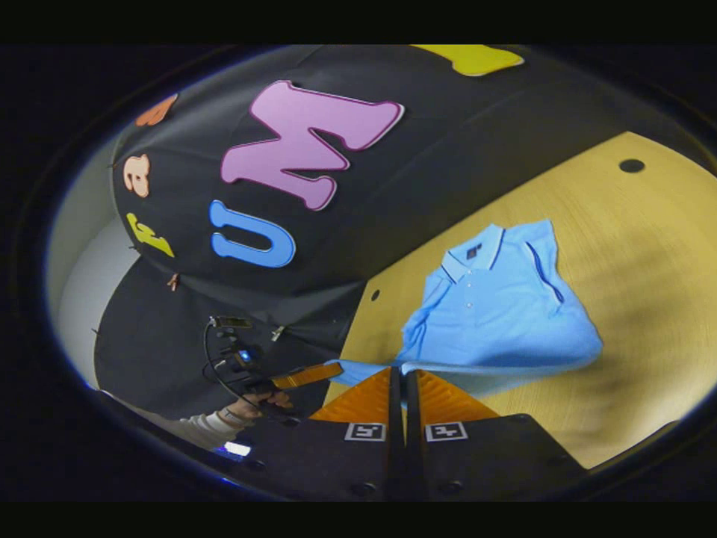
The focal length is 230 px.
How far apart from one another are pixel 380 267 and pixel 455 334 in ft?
1.564

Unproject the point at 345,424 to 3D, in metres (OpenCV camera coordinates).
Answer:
(-0.009, 0.066, 0.065)

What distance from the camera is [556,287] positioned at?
0.209 m

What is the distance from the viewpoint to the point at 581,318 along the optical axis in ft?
0.501

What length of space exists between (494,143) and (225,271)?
101.3 centimetres

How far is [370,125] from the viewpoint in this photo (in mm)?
335

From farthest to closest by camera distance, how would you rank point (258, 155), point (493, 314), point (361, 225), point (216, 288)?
1. point (216, 288)
2. point (361, 225)
3. point (258, 155)
4. point (493, 314)

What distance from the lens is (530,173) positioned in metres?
0.351

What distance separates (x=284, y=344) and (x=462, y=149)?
1111 millimetres

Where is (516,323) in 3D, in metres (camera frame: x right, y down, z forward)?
(0.213, 0.083, 0.245)

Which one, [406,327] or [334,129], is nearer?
[334,129]

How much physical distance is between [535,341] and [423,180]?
419 mm

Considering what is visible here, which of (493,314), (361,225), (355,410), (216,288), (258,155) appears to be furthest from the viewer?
(216,288)

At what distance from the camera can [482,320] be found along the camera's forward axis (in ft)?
1.003

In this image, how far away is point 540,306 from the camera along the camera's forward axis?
8.72 inches

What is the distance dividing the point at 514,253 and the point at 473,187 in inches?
8.81

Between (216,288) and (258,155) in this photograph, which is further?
(216,288)

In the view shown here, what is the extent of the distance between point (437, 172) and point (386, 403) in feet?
1.582

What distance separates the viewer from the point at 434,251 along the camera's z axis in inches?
22.85

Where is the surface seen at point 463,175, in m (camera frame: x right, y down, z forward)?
(0.216, -0.241, 0.416)

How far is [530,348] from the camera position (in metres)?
0.202

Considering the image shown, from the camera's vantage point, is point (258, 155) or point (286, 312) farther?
point (286, 312)

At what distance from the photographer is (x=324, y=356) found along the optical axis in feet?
3.698
